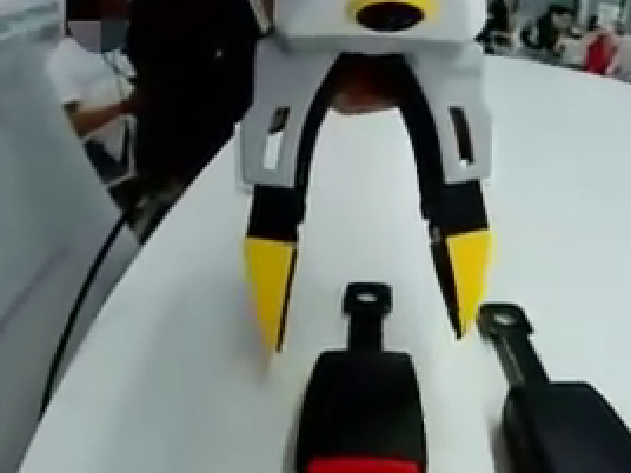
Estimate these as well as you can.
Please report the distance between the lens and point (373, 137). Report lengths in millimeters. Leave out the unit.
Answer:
600
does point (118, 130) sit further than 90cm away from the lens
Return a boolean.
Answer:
True
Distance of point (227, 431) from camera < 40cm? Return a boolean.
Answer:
True
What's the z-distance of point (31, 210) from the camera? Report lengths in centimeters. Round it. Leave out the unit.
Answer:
29
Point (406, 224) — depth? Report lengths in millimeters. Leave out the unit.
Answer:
395
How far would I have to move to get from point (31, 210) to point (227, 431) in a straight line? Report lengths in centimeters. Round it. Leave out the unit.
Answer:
20
